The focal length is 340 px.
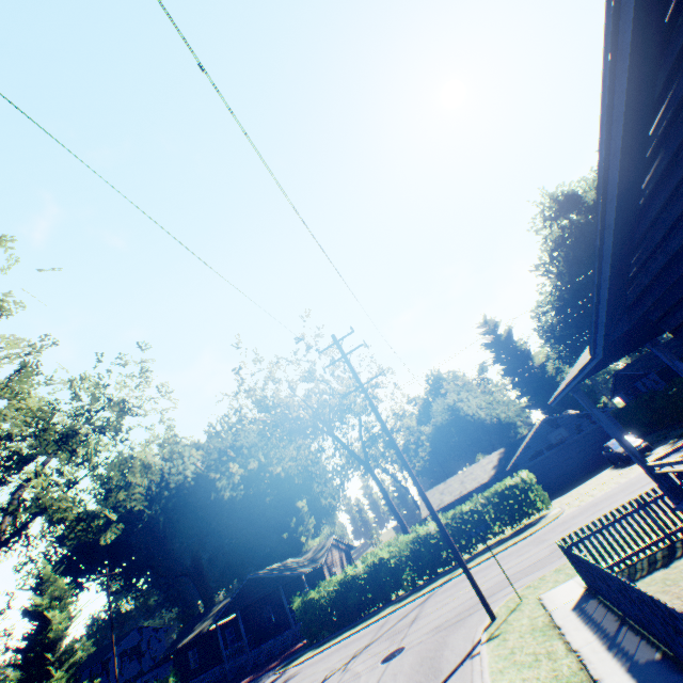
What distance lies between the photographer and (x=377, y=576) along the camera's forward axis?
81.4 feet

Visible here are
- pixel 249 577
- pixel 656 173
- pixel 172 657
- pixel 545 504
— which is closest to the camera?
pixel 656 173

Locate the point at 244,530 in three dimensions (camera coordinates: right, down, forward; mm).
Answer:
(-15475, 30352, 54719)

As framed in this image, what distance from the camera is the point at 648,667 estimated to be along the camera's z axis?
5.54 m

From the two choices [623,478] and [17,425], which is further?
[623,478]

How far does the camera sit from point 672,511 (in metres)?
9.50

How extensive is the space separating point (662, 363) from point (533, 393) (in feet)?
56.0

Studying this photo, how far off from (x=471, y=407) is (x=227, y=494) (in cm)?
4558

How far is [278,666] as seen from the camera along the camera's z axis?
79.3 feet

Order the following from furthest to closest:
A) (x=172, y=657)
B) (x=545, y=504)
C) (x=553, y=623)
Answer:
(x=172, y=657)
(x=545, y=504)
(x=553, y=623)

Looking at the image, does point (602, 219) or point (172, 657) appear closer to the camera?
point (602, 219)

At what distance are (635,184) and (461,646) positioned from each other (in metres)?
12.9

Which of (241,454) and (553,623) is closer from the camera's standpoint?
(553,623)

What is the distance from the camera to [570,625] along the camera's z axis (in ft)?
26.3

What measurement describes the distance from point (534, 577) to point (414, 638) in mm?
5295

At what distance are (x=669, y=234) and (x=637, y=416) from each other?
4219 centimetres

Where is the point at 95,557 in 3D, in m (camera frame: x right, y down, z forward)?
(-39.50, 34.71, 54.84)

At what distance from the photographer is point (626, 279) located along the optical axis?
18.4 feet

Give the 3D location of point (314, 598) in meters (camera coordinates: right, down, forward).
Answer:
(-2.03, 19.18, 25.52)

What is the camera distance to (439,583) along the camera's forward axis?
2048 centimetres

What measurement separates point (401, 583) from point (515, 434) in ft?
173

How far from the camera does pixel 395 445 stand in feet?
45.0

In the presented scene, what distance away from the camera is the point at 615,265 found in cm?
510
